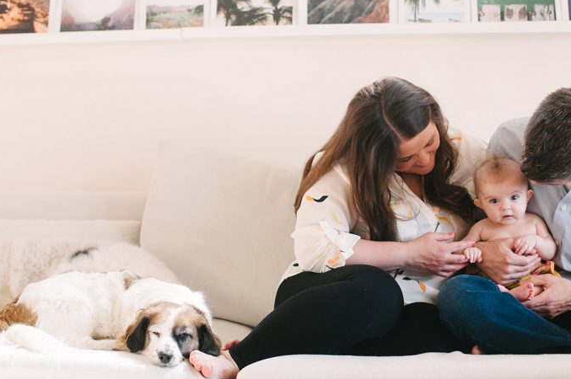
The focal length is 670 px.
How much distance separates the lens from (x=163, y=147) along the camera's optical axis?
7.92 ft

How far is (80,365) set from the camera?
4.90 feet

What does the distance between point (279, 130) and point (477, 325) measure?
4.59ft

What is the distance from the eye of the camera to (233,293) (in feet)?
7.26

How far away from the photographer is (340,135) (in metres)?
1.88

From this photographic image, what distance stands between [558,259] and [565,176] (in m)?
0.33

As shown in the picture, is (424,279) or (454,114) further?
(454,114)

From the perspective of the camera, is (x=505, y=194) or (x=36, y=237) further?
(x=36, y=237)

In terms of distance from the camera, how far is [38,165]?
9.29 feet

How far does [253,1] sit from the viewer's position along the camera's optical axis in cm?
277

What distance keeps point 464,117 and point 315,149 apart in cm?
60

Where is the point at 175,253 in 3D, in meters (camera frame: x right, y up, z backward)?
(-0.37, -0.21, -2.27)

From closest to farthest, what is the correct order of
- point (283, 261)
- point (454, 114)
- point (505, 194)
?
point (505, 194)
point (283, 261)
point (454, 114)

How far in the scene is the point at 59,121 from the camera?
2.84 m

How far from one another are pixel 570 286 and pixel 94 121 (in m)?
1.97

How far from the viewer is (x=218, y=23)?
9.13 ft

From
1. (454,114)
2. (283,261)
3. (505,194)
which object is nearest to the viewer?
(505,194)

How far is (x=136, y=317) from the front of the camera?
172 centimetres

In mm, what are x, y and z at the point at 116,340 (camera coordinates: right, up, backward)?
(-444, -398, -1767)

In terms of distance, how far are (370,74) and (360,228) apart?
3.40 feet

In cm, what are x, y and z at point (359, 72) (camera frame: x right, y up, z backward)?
(30, 47, -273)

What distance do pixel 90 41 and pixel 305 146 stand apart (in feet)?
3.29

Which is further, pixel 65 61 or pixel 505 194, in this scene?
pixel 65 61
